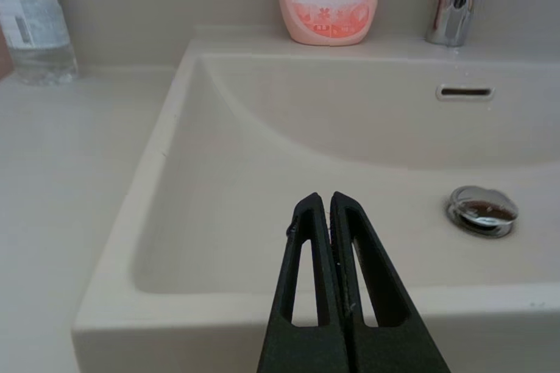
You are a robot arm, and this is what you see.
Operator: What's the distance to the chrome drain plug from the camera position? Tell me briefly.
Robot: Close to 39.0 cm.
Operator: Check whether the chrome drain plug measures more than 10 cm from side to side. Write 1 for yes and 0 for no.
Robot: 0
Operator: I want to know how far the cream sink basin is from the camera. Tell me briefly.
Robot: 37.9 cm or so.
